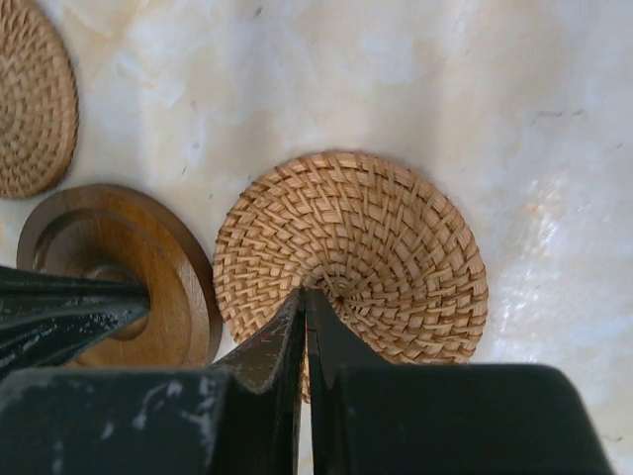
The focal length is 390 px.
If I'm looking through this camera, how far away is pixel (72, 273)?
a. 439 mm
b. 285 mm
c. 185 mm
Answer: c. 185 mm
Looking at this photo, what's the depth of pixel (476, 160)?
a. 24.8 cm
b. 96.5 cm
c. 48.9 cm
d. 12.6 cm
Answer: d. 12.6 cm
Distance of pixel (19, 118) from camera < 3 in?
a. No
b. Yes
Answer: a. No
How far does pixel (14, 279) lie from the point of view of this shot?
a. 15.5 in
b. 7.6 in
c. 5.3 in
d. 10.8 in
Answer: c. 5.3 in
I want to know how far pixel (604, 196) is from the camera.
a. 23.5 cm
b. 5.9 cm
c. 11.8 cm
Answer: c. 11.8 cm
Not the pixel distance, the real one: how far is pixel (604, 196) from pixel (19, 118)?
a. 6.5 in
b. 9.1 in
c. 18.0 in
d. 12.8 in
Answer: b. 9.1 in
